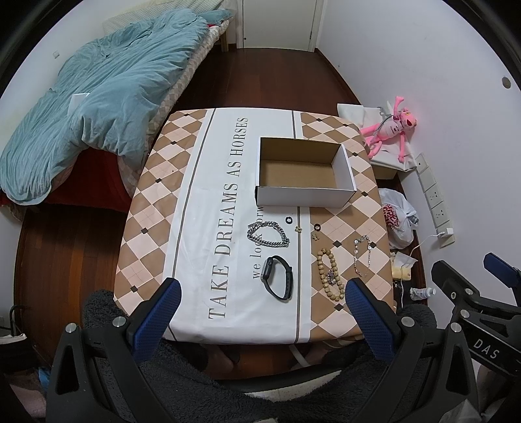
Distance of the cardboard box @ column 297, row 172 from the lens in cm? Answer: 42.0
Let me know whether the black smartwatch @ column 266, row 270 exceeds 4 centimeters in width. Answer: yes
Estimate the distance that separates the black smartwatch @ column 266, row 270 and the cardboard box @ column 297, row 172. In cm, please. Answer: 22.1
